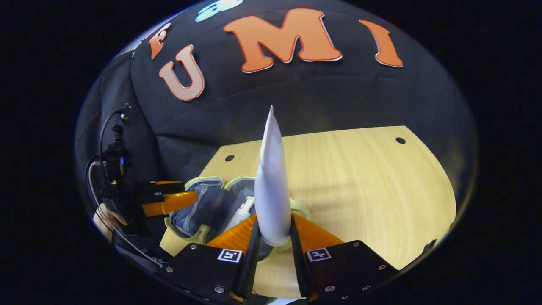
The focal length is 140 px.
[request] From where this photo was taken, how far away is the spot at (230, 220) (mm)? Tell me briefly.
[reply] From where the picture was taken, the spot at (230, 220) is about 331 millimetres away.
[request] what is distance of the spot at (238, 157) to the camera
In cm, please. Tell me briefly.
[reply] From the lens, the spot at (238, 157) is about 67.7 centimetres away.
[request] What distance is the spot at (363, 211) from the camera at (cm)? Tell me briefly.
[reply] The estimated depth of the spot at (363, 211) from the camera is 28.3 centimetres.
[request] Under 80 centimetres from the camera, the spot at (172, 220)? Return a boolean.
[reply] True
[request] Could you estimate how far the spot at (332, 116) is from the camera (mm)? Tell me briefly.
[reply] Along the camera's viewing axis, the spot at (332, 116) is 523 millimetres out.
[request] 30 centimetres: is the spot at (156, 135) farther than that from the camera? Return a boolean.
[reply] True
